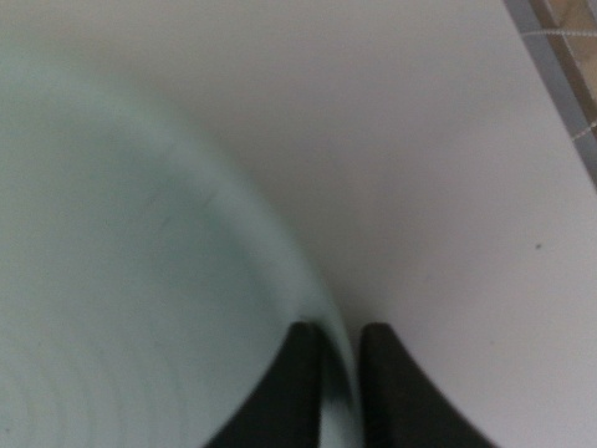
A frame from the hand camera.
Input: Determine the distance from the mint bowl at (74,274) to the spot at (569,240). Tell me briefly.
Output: Roughly 4.4 inches.
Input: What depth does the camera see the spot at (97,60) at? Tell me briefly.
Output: Approximately 5.0 inches.
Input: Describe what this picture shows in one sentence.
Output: A close-up view shows a round pale green dish on a white surface, with two dark gripper fingertips on either side of its rim and a strip of grey and brown in the top right corner.
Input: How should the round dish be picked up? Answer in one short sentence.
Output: Pinch it gently by the rim and keep it level as you lift.
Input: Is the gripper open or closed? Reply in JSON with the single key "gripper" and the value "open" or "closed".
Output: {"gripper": "open"}
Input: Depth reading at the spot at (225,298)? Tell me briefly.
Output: 5.0 inches from the camera.
